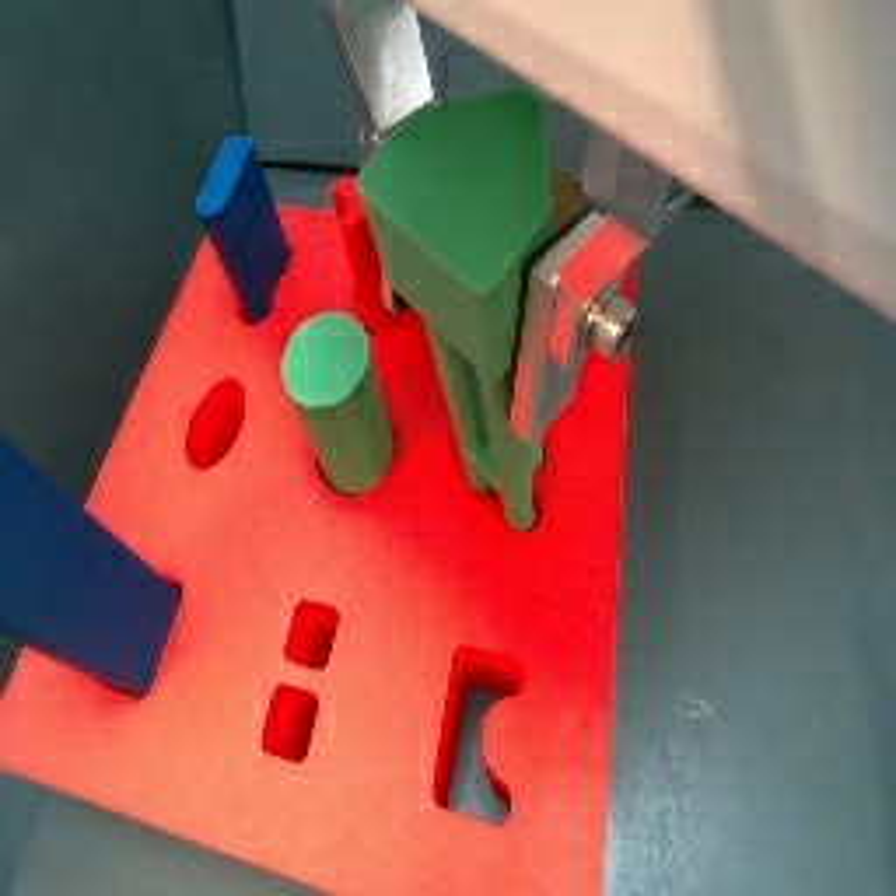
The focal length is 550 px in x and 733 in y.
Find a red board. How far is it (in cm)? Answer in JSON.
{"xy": [295, 722], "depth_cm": 21.1}
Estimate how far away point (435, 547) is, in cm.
21.6
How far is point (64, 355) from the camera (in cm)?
28.6
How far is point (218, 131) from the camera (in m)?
0.379
